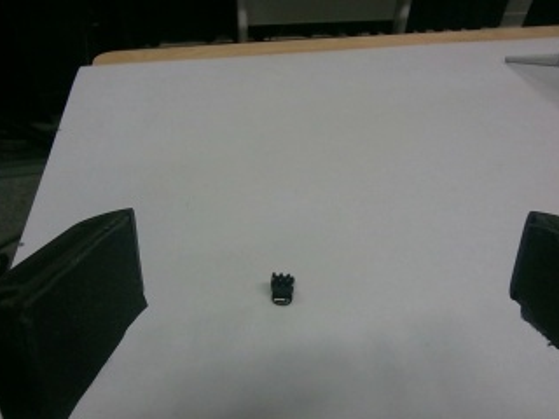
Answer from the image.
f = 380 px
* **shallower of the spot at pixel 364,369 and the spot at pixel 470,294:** The spot at pixel 364,369
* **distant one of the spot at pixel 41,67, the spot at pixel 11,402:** The spot at pixel 41,67
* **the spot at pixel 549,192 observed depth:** 0.258 metres
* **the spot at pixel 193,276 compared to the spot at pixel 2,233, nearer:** The spot at pixel 193,276
